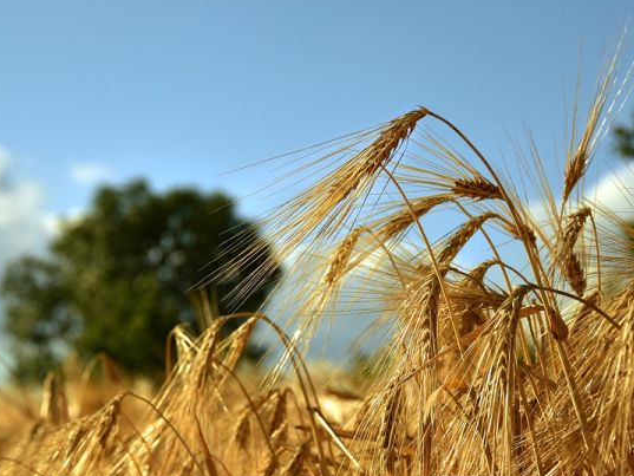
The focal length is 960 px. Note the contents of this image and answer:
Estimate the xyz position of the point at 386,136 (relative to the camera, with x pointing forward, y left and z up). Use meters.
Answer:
(1.61, -0.11, 0.17)

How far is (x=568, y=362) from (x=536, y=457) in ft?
0.48

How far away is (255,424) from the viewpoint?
7.23 ft

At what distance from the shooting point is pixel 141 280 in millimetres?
23284

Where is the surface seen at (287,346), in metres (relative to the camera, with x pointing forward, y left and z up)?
(1.76, 0.05, -0.20)

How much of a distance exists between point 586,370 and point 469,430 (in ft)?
0.73

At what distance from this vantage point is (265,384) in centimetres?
199

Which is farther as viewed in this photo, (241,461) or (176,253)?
(176,253)

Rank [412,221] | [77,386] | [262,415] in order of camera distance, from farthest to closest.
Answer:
1. [77,386]
2. [262,415]
3. [412,221]

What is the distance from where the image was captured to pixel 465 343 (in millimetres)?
1669

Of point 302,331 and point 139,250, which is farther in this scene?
point 139,250

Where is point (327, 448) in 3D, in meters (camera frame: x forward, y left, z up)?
(2.06, -0.02, -0.45)

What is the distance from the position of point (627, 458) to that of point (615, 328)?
0.66ft

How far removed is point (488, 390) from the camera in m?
1.45

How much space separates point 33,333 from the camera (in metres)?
28.7

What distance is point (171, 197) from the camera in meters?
29.3

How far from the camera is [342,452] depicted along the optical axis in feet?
6.15

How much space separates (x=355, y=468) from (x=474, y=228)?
47cm

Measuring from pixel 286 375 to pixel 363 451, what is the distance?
1.77ft

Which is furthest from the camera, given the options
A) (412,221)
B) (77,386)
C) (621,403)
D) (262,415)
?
(77,386)

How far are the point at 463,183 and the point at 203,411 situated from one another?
2.15ft

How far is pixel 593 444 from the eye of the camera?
138cm

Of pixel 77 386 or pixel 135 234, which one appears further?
pixel 135 234
